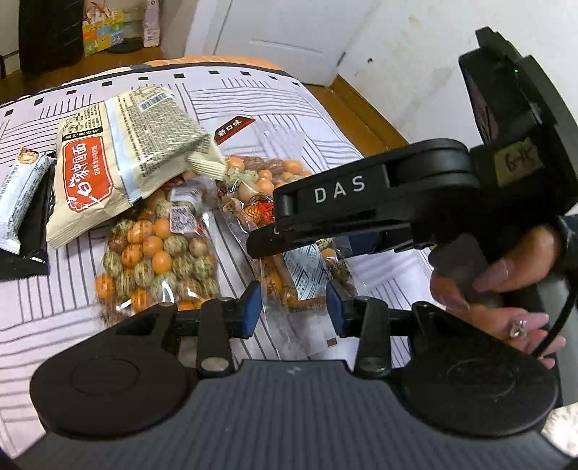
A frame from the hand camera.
Is point 252,31 located more distant from the camera compared to the cream noodle packet at pixel 119,159?

yes

Depth to point 136,293, please. Give it in centimetres.

The camera is 14.7 cm from point 136,293.

Which is the far one, point 252,317 or point 177,209?

Point 177,209 sits farther back.

